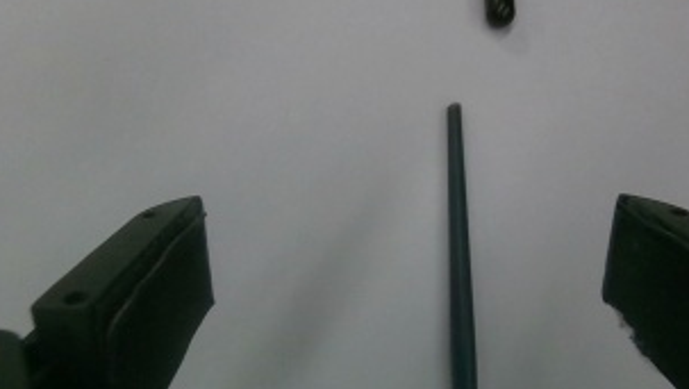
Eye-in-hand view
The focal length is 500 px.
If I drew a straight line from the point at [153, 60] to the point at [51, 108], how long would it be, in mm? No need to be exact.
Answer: Approx. 40 millimeters
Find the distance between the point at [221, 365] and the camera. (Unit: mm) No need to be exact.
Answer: Approx. 161 millimeters
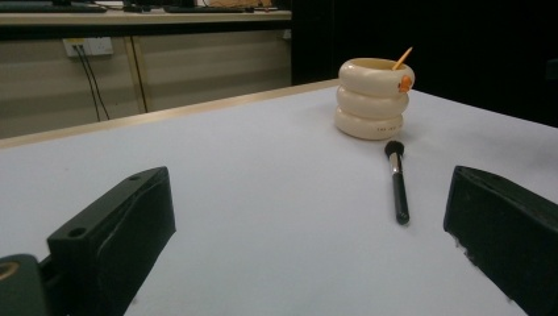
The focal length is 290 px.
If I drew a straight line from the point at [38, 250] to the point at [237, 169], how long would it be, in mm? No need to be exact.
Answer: Approx. 189 millimeters
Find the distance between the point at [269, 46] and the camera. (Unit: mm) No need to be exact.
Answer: Approx. 1777 millimeters
